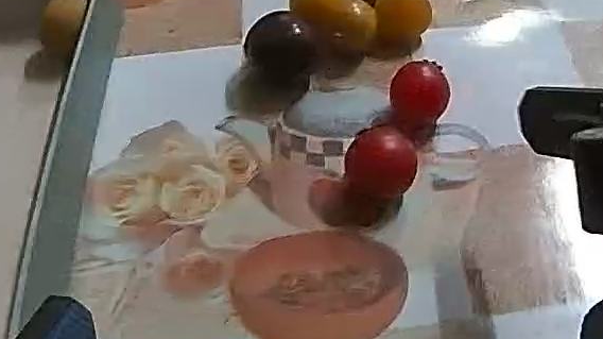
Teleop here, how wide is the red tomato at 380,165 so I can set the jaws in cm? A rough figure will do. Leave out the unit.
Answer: 2
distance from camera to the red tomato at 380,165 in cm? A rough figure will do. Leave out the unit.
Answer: 20
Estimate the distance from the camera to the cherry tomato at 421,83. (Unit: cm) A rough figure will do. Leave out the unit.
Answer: 22
